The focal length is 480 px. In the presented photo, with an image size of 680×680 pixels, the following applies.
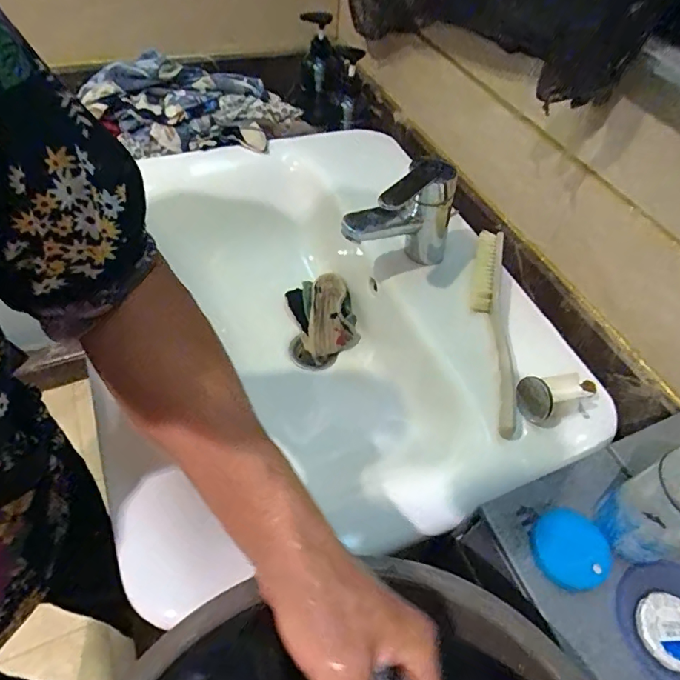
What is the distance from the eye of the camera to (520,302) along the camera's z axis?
0.523 m

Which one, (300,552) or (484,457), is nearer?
(300,552)

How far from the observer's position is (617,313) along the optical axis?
1.818 feet

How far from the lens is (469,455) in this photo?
1.345 feet

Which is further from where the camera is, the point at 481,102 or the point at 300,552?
the point at 481,102

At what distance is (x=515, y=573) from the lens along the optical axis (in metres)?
0.316

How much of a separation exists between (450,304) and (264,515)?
0.337 m

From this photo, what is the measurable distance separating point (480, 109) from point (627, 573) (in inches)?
21.51

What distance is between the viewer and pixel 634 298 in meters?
0.517

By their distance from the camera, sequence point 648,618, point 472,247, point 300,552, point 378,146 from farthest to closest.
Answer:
point 378,146, point 472,247, point 648,618, point 300,552

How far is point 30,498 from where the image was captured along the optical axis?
0.355 meters

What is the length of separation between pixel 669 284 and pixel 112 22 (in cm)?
98.8

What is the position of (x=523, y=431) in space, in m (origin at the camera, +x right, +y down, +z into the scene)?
(0.162, 0.081, 0.428)

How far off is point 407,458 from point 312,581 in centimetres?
25.7

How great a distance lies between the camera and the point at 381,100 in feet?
2.531

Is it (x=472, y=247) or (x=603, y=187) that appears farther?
(x=472, y=247)

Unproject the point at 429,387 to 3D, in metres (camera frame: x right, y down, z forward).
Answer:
(0.095, 0.050, 0.513)

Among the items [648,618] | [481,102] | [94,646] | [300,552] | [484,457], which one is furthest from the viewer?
[94,646]

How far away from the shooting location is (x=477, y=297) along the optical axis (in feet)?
1.612

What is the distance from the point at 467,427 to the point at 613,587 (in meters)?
0.162

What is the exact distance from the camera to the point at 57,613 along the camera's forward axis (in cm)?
96.5

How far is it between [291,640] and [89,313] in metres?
0.207

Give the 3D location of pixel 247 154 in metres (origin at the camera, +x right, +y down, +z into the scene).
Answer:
(-0.124, -0.250, 0.651)
